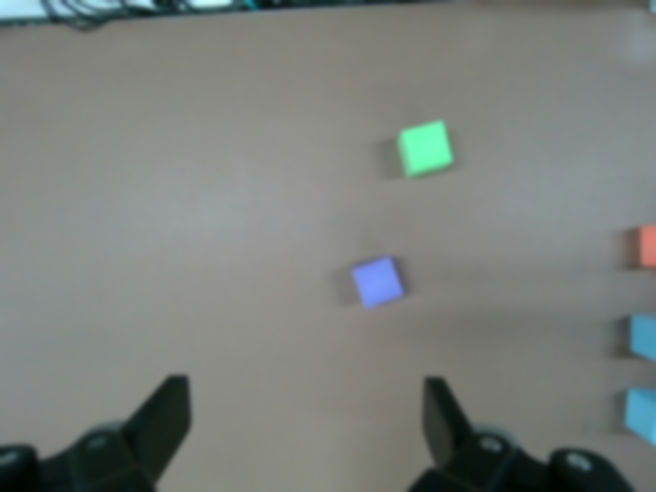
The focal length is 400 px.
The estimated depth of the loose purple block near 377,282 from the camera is 58.1 cm.
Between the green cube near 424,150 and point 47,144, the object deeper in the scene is point 47,144.
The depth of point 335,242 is 64.2 cm.
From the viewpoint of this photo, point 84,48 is 64.9 cm away.
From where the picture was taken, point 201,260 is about 65.4 cm away.
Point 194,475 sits 66.9 cm from the camera.
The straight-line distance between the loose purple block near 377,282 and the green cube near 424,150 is 20.2 cm.
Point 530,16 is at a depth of 61.3 cm.
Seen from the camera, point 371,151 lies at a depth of 63.3 cm.
